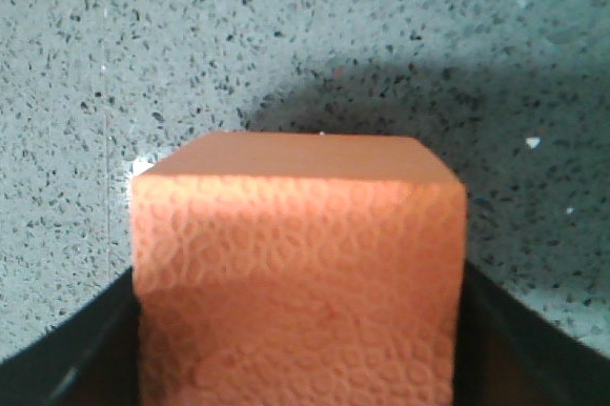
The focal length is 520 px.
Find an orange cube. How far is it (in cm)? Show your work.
Pixel: (299, 258)
Edge pixels: (134, 269), (462, 269)
Size in the image = 462 - 134 = 328 px
Physical size ≈ 5.8 cm
Distance = focal length * physical size / size in the image = 520 * 5.8 / 328 = 9.2 cm
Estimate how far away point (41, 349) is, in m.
0.07
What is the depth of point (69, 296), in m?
0.19
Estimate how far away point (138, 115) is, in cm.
17.4
